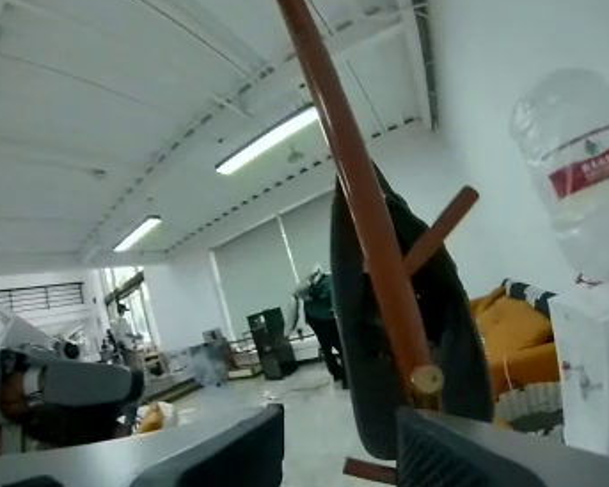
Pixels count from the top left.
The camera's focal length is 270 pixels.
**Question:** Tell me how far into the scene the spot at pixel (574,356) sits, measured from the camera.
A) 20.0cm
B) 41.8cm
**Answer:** B

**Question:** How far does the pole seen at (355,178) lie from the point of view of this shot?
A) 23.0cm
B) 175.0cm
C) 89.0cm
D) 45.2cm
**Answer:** A

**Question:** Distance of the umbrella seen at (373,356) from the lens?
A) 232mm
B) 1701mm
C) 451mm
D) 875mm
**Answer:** A

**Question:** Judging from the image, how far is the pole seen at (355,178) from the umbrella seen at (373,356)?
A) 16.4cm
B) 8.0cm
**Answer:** A

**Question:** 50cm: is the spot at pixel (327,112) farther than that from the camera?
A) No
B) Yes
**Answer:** A

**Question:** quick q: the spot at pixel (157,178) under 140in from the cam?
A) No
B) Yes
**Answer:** B

